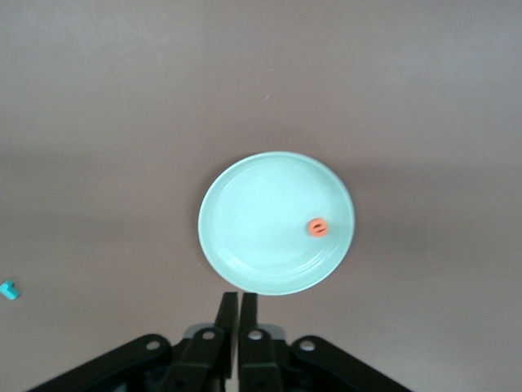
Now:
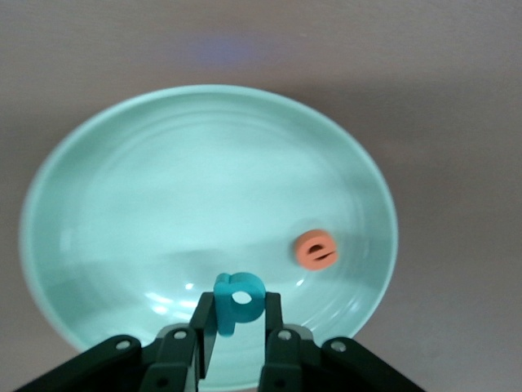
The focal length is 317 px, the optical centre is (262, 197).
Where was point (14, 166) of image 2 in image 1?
[195, 175]
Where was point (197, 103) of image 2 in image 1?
[276, 158]
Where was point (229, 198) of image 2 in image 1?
[281, 199]
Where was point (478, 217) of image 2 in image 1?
[397, 222]
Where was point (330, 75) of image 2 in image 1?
[329, 152]
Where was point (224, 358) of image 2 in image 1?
[267, 282]
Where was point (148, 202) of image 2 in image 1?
[246, 196]
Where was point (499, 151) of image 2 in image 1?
[404, 190]
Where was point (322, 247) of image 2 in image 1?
[320, 225]
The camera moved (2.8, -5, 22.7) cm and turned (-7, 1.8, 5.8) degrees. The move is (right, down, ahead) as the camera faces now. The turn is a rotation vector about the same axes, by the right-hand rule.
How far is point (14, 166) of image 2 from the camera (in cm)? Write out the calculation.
In image 1: (195, 175)
Lens distortion: small
With the camera's turn undone = (195, 175) rotated by (7, -1.8, -5.8) degrees = (180, 143)
Disparity in x = 180 − 14 = 166 px
Pixels from centre = 180 − 262 = -82 px
Depth = (focal length × move right − pixels from centre × move ahead) ÷ disparity = (317 × 2.8 − (-82) × 22.7) ÷ 166 = (887.6 − (-1861.4)) ÷ 166 = 2749 ÷ 166 = 16.6 cm
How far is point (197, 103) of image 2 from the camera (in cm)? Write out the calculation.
In image 1: (276, 158)
Lens distortion: small
With the camera's turn undone = (276, 158) rotated by (7, -1.8, -5.8) degrees = (260, 117)
Disparity in x = 260 − 197 = 63 px
Pixels from centre = 260 − 262 = -2 px
Depth = (focal length × move right − pixels from centre × move ahead) ÷ disparity = (317 × 2.8 − (-2) × 22.7) ÷ 63 = (887.6 − (-45.4)) ÷ 63 = 933 ÷ 63 = 14.8 cm
